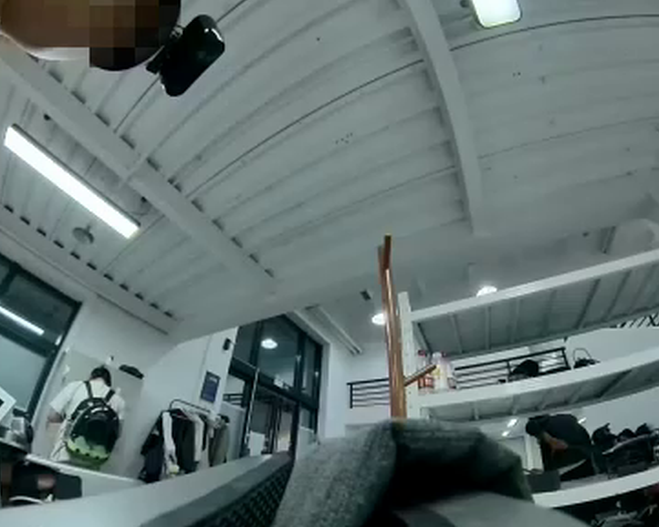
the spot at pixel x=174, y=227 depth from viewpoint	2.29 m
deeper object, the spot at pixel x=271, y=252 vs the spot at pixel x=291, y=157	the spot at pixel x=271, y=252
distance camera to the spot at pixel x=157, y=175	1.87 m
the spot at pixel x=216, y=97 camera depth	1.55 m
Euclidean distance the spot at pixel x=271, y=252 to the spot at pixel x=216, y=97	1.38 m
the spot at pixel x=473, y=396 z-depth	0.97 m
the spot at pixel x=68, y=206 camera range	2.05 m
